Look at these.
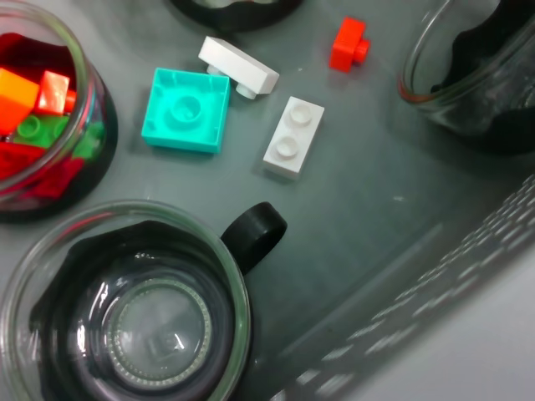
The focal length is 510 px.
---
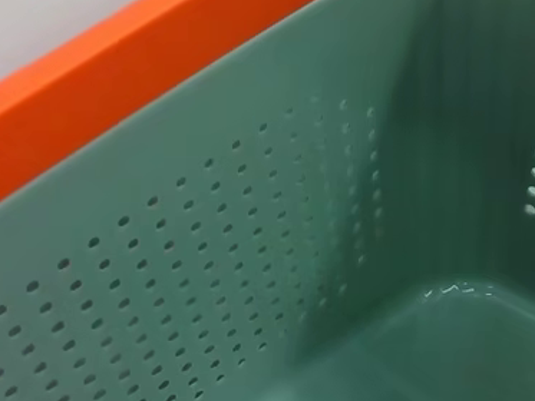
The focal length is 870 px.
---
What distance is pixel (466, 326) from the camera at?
Its depth is about 36.1 cm.

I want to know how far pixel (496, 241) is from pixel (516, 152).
Estimated: 5.2 cm.

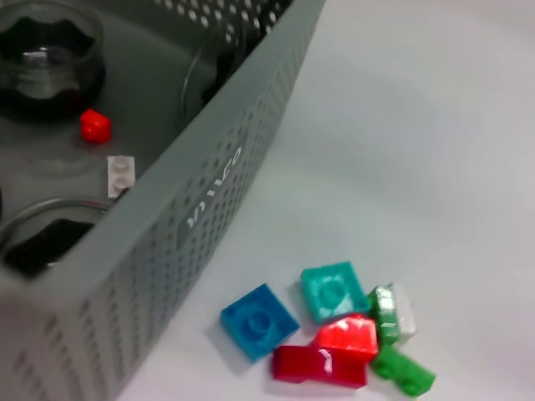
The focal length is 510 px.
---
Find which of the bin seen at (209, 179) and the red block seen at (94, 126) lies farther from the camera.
Looks like the red block.

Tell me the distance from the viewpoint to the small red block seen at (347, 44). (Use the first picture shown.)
About 21.4 cm.

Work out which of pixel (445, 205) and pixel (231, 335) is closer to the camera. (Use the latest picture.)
Pretty sure it's pixel (231, 335).

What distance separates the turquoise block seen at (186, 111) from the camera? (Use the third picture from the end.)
Its depth is about 21.4 cm.

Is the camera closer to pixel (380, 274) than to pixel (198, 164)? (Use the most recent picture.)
No

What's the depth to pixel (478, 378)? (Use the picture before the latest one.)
It's about 34.6 cm away.

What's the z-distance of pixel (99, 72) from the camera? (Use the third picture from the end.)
Roughly 22.9 cm from the viewpoint.

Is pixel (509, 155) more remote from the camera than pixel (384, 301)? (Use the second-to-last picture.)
No

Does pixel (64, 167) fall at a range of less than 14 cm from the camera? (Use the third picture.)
No

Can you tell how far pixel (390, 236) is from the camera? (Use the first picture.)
The camera is 20.3 cm from pixel (390, 236).

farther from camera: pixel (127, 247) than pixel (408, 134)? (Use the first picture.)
No

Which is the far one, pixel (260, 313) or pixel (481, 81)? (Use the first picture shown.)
Pixel (260, 313), by depth.

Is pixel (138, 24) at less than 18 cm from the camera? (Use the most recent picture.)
No

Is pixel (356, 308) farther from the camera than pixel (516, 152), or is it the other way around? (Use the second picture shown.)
Farther: pixel (356, 308)

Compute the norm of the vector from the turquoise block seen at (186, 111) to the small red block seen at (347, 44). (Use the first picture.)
Just about 7.3 cm.

